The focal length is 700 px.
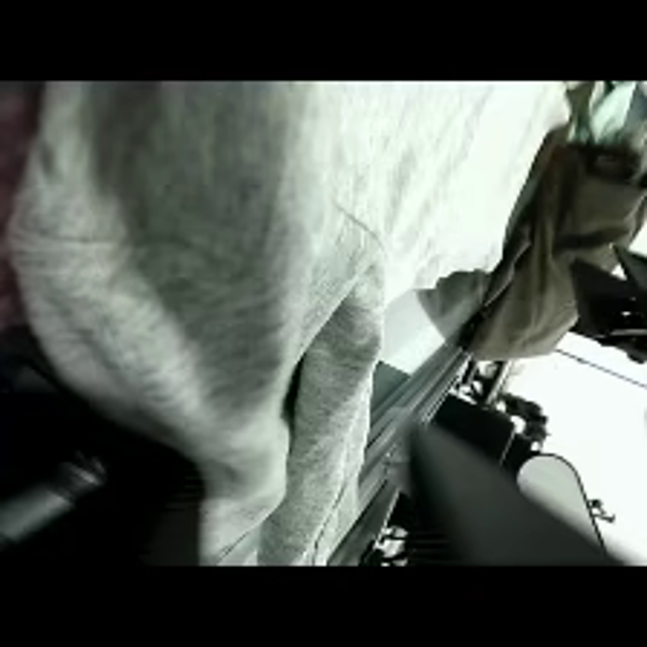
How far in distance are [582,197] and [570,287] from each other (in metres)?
0.116

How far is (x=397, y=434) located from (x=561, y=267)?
0.387 m

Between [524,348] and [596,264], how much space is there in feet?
0.515

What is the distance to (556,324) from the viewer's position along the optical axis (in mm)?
856

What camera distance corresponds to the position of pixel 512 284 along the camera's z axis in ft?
2.688

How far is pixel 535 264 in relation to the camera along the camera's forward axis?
0.795 meters

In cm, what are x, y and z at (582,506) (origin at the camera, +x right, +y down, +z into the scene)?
(24.2, 14.8, 59.7)

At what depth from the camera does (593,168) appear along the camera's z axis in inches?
28.26

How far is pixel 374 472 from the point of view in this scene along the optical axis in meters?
0.483

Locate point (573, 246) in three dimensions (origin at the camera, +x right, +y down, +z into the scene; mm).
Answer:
(301, -98, 768)

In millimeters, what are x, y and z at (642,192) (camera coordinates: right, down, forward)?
(345, -145, 701)

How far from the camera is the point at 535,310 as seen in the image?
0.831 metres

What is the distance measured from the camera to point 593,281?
0.719 metres

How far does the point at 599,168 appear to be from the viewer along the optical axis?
0.713 meters

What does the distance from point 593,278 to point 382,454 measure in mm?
366

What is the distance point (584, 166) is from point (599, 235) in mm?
77

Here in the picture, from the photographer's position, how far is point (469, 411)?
662 mm
